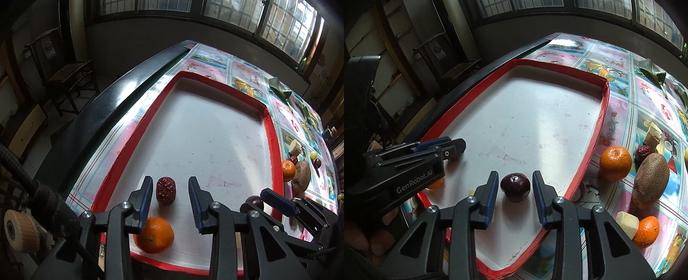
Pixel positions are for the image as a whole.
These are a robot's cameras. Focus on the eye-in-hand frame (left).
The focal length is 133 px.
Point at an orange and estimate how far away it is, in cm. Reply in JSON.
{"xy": [155, 236], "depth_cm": 8.6}
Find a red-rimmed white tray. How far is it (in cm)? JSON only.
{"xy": [272, 138], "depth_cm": 17.7}
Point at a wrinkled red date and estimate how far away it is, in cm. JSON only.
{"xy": [165, 190], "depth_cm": 11.9}
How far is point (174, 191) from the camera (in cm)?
12.2
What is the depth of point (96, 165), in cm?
14.5
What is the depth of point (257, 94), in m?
0.294
